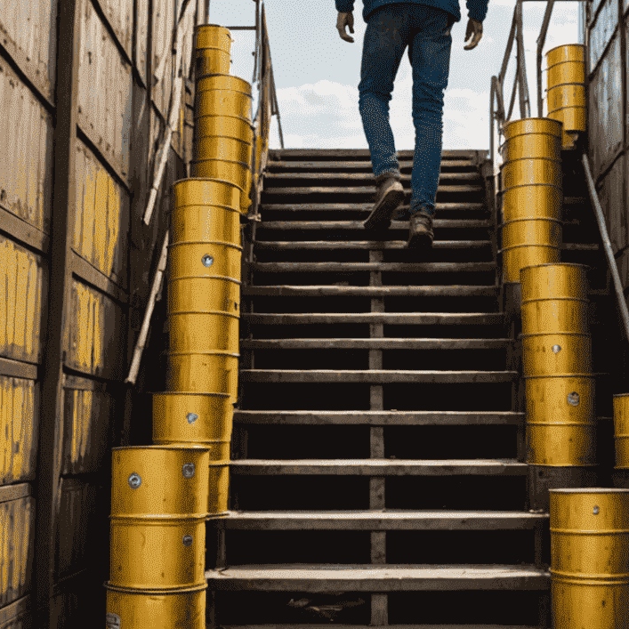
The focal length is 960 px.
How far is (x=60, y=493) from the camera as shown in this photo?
4.81 metres

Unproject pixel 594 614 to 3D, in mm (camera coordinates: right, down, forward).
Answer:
(1027, 1099, 3456)

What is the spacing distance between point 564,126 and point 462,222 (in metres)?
1.82

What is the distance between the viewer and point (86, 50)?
17.5ft

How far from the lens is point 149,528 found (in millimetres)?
2793

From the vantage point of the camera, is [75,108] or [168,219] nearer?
[75,108]

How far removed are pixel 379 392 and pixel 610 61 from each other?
3609 mm

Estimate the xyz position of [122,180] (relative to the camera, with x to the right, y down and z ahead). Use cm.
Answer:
(-122, -86, 618)

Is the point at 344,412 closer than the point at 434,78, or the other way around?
the point at 344,412

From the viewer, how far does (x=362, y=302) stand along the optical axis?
6.24 metres

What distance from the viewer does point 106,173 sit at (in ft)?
19.0

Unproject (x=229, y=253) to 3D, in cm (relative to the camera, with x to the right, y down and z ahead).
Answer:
(-43, -31, 489)

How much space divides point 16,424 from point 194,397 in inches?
30.7

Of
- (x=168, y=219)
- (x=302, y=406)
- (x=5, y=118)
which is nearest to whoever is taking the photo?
(x=5, y=118)

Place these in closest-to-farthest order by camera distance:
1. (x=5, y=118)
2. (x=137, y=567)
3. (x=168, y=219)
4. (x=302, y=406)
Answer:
(x=137, y=567)
(x=5, y=118)
(x=302, y=406)
(x=168, y=219)

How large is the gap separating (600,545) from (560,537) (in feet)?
0.55

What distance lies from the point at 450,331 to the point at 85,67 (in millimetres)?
2584

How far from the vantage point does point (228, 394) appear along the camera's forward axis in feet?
15.3

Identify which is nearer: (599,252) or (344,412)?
(344,412)

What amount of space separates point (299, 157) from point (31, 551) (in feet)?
17.9

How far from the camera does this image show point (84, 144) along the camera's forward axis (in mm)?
5273

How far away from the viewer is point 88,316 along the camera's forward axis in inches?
210

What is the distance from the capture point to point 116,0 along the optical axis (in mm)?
6150
